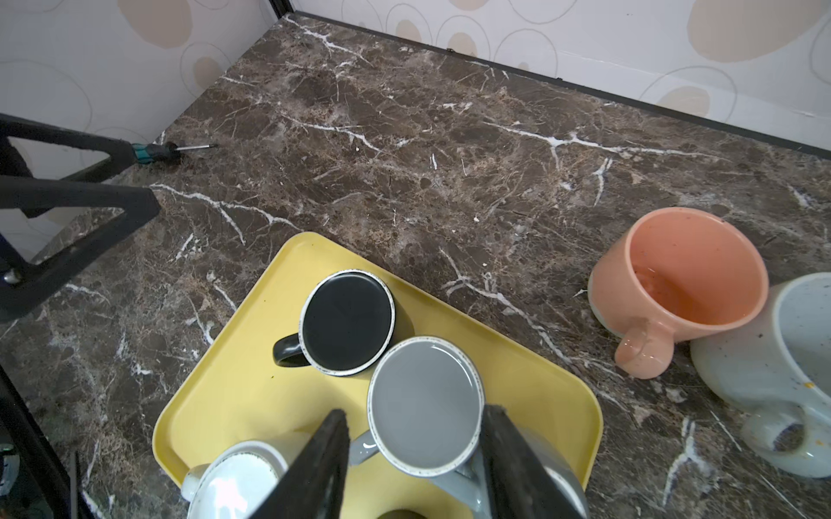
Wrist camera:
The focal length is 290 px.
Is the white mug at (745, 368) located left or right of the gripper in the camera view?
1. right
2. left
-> 1.
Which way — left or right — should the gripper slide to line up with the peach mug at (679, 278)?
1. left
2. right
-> 2.
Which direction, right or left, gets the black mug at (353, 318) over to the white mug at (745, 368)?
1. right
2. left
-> 1.
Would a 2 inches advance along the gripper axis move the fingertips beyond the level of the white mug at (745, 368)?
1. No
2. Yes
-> 1.
